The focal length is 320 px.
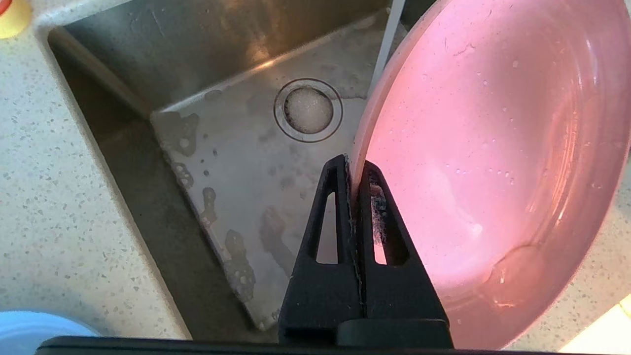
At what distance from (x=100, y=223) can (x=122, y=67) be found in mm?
240

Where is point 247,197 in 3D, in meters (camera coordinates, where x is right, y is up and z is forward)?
(-0.108, -0.026, 0.501)

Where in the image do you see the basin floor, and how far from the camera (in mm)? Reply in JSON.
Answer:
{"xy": [222, 162], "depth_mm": 509}

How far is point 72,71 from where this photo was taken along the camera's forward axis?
33.0cm

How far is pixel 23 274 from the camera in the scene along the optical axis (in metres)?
0.253

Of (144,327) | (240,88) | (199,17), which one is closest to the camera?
(144,327)

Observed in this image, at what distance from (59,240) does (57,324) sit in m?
0.066

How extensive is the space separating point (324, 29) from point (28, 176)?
0.474 meters

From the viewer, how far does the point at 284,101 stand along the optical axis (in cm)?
54.7

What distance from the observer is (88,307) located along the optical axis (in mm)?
252

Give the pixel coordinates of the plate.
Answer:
(483,162)

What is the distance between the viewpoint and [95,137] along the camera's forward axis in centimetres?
30.3

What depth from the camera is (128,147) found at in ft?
1.235

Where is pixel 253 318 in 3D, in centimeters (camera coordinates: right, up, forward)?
(-9.0, -19.8, 45.9)

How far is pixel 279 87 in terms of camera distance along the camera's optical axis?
55.1 cm

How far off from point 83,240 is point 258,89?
1.185ft

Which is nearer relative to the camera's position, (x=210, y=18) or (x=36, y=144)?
(x=36, y=144)

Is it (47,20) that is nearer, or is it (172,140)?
(47,20)

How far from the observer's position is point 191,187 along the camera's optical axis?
49.2 centimetres
